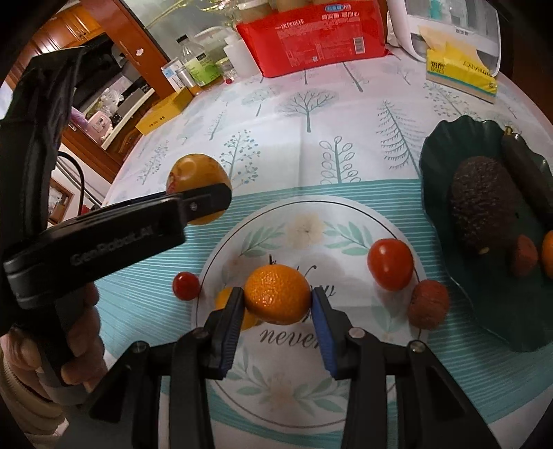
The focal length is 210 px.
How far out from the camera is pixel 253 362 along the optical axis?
146 millimetres

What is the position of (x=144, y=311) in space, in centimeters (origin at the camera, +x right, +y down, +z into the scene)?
(-16.2, 9.0, 20.9)

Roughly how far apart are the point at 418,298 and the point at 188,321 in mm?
195

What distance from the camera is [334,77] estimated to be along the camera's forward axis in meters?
0.286

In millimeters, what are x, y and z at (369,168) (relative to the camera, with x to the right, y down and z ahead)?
(89, -67, 184)

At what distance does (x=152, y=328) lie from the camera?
19.4cm

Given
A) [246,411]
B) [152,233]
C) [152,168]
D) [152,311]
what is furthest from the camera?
[152,168]

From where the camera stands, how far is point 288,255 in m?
0.176

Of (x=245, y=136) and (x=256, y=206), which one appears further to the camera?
(x=245, y=136)

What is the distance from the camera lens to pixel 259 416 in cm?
12.3

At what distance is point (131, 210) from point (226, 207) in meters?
0.079

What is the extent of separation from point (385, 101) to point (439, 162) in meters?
0.148

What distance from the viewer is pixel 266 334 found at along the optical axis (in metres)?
0.153

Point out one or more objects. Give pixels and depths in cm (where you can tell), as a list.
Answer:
- cherry tomato (186, 285): 17.6 cm
- avocado (484, 204)
- printed round placemat (311, 397): 12.0 cm
- dark green leaf plate (501, 321)
- mandarin (276, 292): 10.6 cm
- lychee (428, 304): 9.8 cm

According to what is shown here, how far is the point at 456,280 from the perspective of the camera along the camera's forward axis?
0.097m

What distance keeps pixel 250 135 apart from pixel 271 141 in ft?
0.143

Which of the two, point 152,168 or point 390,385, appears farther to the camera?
point 152,168

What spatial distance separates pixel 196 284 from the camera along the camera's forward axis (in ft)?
0.601
